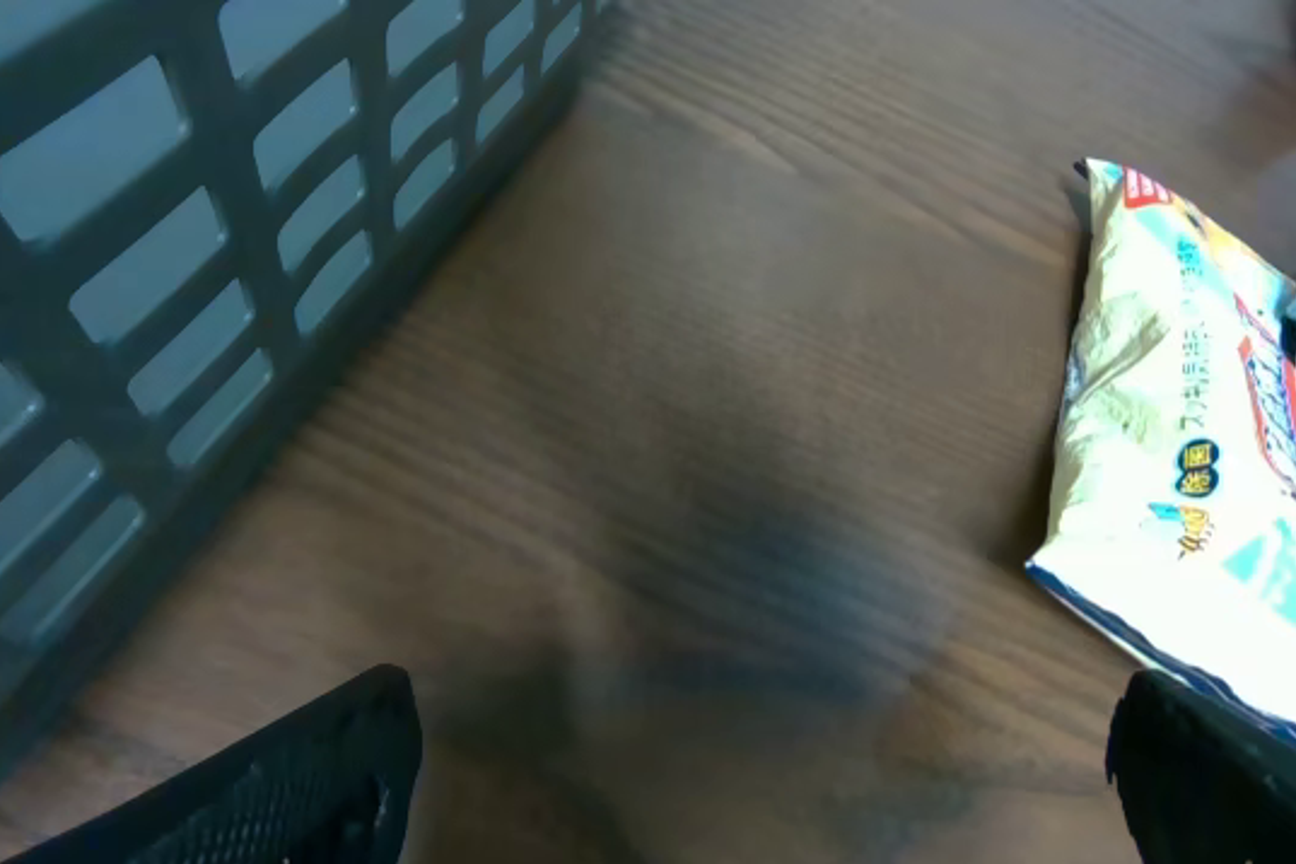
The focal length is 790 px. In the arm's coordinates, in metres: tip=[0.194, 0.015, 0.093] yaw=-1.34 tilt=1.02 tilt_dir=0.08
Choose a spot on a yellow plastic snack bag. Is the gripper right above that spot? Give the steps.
Yellow plastic snack bag: at (1203, 553)
Going straight down, the gripper lands at: (642, 804)
Error right in the image ~ 0.133 m
Error up in the image ~ 0.059 m
Image right, in the arm's axes = (cos(yaw), sin(yaw)) = (cos(-1.34), sin(-1.34)) = (0.229, -0.973)
Image up, in the arm's axes = (-sin(yaw), cos(yaw)) = (0.973, 0.229)
Move = error right * image right + error up * image up = 0.133 * (0.229, -0.973) + 0.059 * (0.973, 0.229) = (0.088, -0.116) m
Goal = tip + move = (0.194, 0.015) + (0.088, -0.116) = (0.282, -0.101) m
Length of the move = sqrt(0.088**2 + (-0.116)**2) = 0.146 m
Lined up (within 0.02 m)? 0.146 >= 0.02, so no
